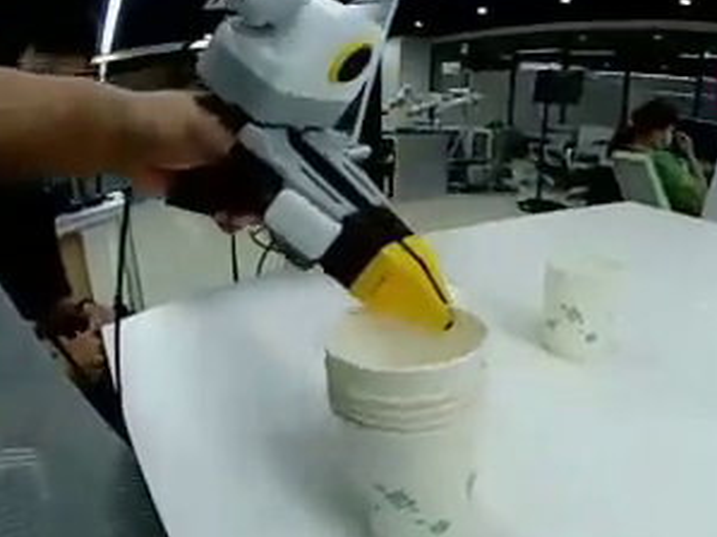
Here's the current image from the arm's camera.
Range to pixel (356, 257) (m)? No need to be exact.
Around 0.2 m
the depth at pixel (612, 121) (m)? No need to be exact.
Around 5.0 m
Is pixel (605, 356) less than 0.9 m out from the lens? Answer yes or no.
Yes
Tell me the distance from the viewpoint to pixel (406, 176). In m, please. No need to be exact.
Around 5.2 m
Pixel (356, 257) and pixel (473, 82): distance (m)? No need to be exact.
Around 5.5 m
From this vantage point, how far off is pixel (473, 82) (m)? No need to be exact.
Around 5.2 m
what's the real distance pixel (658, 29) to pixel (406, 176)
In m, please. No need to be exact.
Around 3.1 m
